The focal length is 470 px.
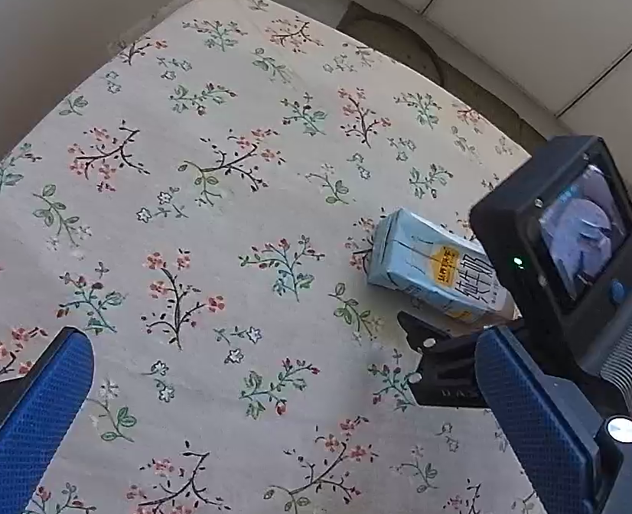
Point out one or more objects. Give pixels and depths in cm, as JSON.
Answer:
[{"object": "table", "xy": [211, 162], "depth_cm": 31.6}, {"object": "carton", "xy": [429, 269], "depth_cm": 32.4}]

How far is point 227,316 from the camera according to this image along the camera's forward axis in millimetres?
283

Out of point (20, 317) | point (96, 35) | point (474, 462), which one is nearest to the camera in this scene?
point (20, 317)

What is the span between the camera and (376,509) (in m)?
0.271

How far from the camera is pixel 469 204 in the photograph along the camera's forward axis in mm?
407

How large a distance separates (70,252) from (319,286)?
0.529 feet

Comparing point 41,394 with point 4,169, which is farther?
point 4,169

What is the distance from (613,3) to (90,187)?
0.970 meters

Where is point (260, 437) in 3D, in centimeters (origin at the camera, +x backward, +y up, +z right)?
(-26.1, -10.6, -3.1)

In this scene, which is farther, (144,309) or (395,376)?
(395,376)

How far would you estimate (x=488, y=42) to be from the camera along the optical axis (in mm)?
892

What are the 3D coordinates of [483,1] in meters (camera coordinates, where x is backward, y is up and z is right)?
(-0.819, 0.510, 0.354)

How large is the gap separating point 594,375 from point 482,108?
932 mm

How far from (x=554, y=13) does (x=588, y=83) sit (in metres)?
0.187

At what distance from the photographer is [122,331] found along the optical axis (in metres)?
0.248

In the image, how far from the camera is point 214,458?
0.802 feet

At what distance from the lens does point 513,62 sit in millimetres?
909

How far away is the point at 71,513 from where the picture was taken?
0.649 feet
